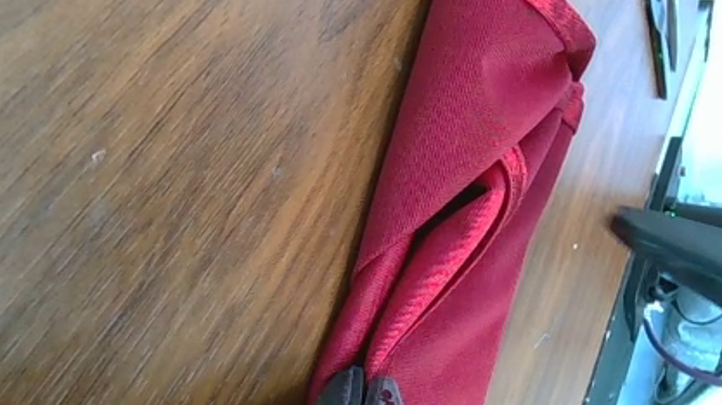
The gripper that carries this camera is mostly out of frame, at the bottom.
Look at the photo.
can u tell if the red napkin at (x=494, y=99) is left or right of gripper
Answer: right
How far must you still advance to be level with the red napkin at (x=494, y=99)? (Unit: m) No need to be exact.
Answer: about 0.05 meters
